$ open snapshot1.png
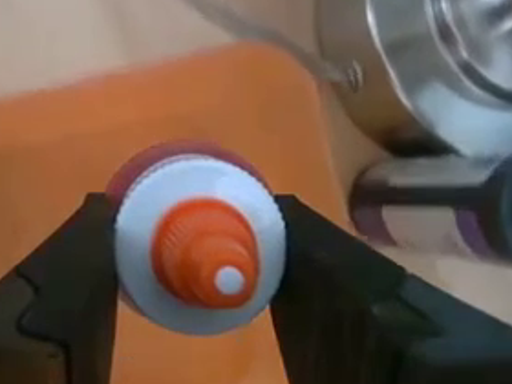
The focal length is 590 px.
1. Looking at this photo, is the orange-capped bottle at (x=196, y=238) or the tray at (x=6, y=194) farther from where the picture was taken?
tray
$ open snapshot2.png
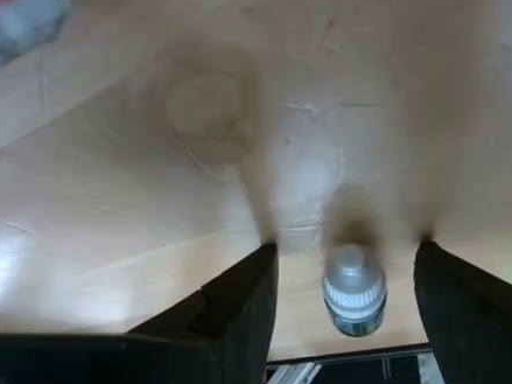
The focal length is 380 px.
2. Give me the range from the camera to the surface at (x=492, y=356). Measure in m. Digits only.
0.062
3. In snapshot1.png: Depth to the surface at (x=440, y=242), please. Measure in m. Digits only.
0.213
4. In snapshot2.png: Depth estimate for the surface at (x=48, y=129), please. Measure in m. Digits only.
0.068
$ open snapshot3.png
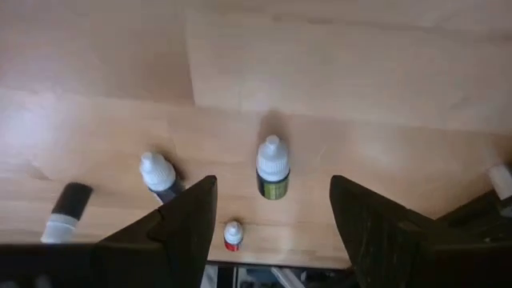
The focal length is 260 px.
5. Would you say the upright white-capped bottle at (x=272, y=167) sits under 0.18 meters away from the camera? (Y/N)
Y
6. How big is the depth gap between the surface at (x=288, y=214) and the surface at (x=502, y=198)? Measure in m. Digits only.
0.081
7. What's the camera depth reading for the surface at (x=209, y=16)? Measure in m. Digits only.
0.087
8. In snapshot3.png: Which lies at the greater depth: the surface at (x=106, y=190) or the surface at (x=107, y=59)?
surface at (x=106, y=190)
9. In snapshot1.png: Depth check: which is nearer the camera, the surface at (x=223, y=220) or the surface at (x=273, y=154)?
surface at (x=223, y=220)
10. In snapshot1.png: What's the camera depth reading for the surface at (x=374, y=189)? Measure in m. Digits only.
0.244
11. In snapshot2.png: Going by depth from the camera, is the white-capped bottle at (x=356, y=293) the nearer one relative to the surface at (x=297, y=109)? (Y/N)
N
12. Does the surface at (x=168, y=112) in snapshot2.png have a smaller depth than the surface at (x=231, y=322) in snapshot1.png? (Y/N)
Y
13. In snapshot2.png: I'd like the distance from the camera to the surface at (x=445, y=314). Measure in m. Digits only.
0.079
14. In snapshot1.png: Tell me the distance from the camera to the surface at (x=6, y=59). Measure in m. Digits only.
0.198
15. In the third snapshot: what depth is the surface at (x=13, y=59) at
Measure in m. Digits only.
0.105
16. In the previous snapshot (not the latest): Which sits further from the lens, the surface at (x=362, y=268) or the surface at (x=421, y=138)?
surface at (x=362, y=268)
